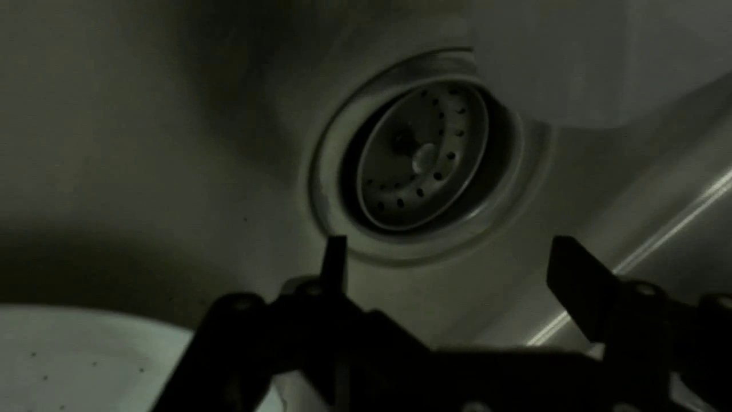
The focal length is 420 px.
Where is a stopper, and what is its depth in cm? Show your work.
Pixel: (424, 159)
Endpoints: (372, 221), (471, 87)
Size in pixels = sqrt((471 - 372)^2 + (221 - 87)^2) = 167 px
Physical size ≈ 7.3 cm
Depth = focal length * physical size / size in pixels = 420 * 7.3 / 167 = 18.4 cm
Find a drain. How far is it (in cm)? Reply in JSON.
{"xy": [406, 246], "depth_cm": 21.7}
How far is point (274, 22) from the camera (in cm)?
13.1
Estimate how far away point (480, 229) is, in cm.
22.4
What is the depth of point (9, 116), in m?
0.126
